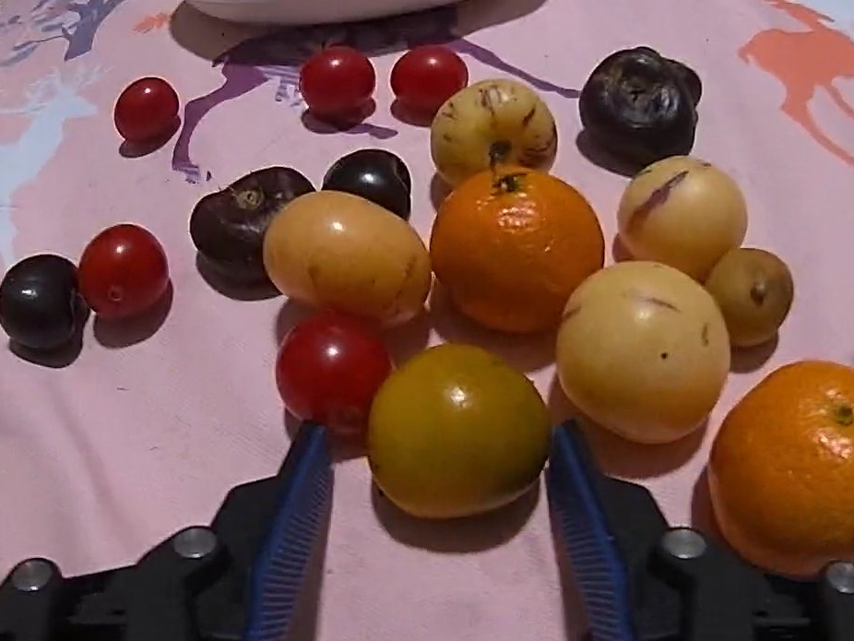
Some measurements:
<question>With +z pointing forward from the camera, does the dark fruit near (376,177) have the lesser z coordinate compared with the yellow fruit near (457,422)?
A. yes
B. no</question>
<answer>B</answer>
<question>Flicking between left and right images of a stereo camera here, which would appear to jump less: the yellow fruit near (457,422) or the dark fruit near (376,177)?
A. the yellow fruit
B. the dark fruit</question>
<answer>B</answer>
